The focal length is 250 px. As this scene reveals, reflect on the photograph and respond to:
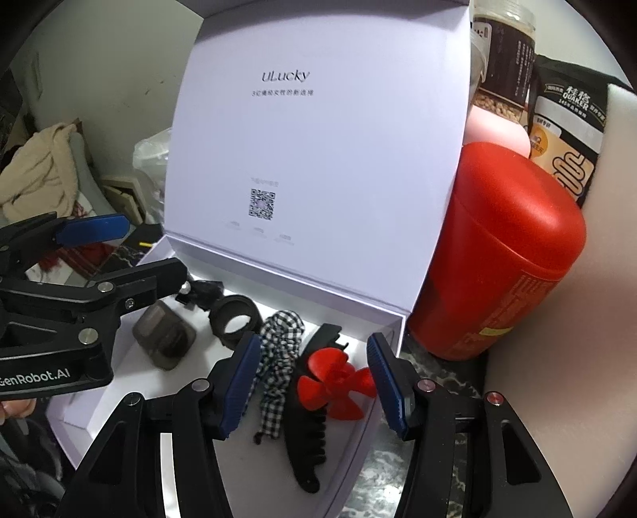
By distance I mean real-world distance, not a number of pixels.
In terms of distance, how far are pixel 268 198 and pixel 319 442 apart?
0.536 feet

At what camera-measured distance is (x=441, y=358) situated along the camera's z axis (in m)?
0.178

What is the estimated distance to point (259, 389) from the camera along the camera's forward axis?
6.51 inches

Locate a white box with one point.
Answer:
[382, 407]

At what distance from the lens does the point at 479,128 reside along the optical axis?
0.129 metres

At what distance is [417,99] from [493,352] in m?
0.206

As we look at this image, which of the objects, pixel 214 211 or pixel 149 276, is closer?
pixel 149 276

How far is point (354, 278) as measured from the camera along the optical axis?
15.1cm

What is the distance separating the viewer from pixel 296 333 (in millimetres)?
171

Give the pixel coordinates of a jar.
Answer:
[502,51]

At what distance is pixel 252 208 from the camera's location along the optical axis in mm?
159

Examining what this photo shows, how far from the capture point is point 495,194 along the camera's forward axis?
3.45 inches

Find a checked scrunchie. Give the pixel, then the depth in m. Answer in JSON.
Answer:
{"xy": [278, 359], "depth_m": 0.164}

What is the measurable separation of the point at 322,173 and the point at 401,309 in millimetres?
96

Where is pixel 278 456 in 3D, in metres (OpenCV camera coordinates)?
(-0.026, 0.131, 0.137)

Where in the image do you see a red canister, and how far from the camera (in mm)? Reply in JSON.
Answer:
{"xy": [509, 254], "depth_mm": 90}

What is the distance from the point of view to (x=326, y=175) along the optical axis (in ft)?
0.442

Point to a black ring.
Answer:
(234, 318)

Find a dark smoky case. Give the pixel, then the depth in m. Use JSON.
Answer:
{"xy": [163, 337], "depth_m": 0.161}

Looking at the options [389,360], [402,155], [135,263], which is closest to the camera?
[389,360]

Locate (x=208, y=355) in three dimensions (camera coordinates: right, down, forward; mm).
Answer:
(-90, 71, 186)

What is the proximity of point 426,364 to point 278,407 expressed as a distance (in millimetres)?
124

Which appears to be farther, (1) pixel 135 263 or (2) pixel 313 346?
(1) pixel 135 263
